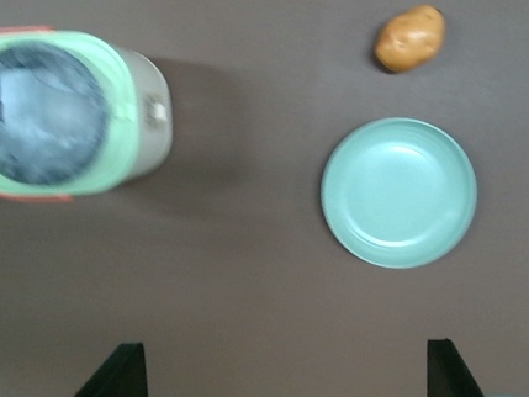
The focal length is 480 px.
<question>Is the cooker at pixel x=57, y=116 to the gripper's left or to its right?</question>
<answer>left</answer>
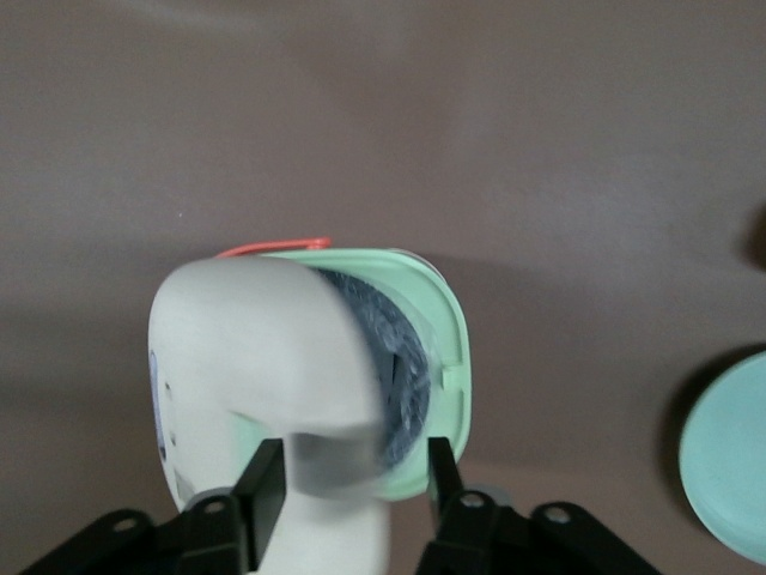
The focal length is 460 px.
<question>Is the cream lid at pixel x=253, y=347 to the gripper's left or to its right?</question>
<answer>left</answer>
